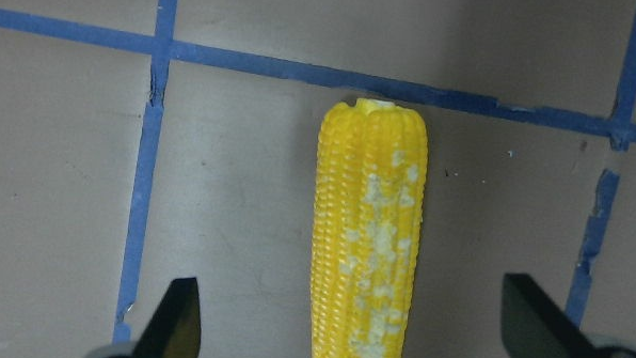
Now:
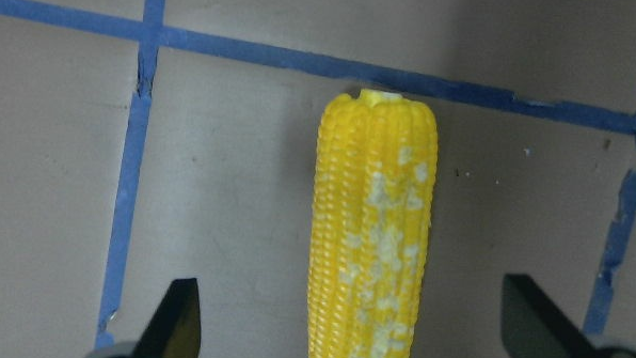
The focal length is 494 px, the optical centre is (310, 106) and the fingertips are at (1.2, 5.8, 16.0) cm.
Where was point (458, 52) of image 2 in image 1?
[447, 63]
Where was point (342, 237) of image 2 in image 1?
[341, 232]
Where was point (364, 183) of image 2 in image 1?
[361, 184]
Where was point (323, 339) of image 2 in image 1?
[325, 325]
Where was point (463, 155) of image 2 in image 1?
[452, 157]
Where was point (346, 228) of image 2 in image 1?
[345, 224]
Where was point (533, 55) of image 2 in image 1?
[515, 64]
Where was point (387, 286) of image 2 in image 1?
[383, 276]
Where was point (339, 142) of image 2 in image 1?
[338, 147]
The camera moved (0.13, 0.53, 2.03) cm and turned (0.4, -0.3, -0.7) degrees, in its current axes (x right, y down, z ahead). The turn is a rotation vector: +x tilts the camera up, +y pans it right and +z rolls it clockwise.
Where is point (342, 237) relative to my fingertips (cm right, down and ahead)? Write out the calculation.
In image 1: (341, 232)
Lens distortion: small
Corrected for the turn = (341, 232) rotated by (-0.4, 0.3, 0.7) degrees = (342, 236)
Parallax in y = 236 - 237 = -1 px, too small to triangulate
Estimated depth: about 19.9 cm
Right of the camera = (x - centre x) * depth / focal length = (342 - 310) * 19.9 / 494 = 1.3 cm
Down from the camera = (y - centre y) * depth / focal length = (237 - 106) * 19.9 / 494 = 5.3 cm
Offset = (right, down, depth) - fingertips = (1.3, 5.3, 19.9) - (1.2, 5.8, 16.0) = (0.1, -0.5, 3.9) cm
Would the fingertips close on that exact spot? no
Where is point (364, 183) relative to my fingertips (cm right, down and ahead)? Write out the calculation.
In image 1: (361, 184)
Lens distortion: small
Corrected for the turn = (361, 184) rotated by (-0.4, 0.3, 0.7) degrees = (363, 188)
Parallax in y = 188 - 183 = 5 px, too small to triangulate
Estimated depth: about 19.5 cm
Right of the camera = (x - centre x) * depth / focal length = (364 - 310) * 19.5 / 494 = 2.1 cm
Down from the camera = (y - centre y) * depth / focal length = (183 - 106) * 19.5 / 494 = 3.0 cm
Offset = (right, down, depth) - fingertips = (2.1, 3.0, 19.5) - (1.2, 5.8, 16.0) = (0.9, -2.8, 3.5) cm
Would the fingertips close on that exact spot? no
